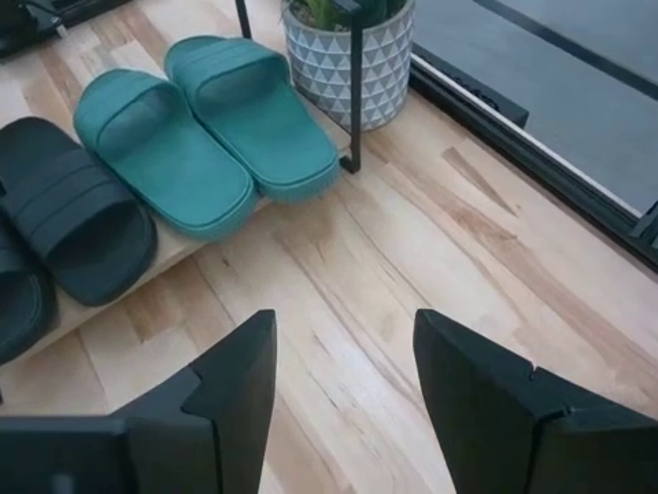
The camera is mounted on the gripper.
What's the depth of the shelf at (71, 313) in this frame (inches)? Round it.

14 inches

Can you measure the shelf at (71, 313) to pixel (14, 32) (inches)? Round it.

21 inches

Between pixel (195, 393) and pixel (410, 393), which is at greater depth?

pixel (410, 393)

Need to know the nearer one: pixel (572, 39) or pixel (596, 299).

pixel (596, 299)

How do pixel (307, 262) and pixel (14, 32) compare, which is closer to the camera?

pixel (307, 262)

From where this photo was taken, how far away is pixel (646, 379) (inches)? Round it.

14 inches

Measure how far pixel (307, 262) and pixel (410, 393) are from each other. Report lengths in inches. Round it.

6 inches

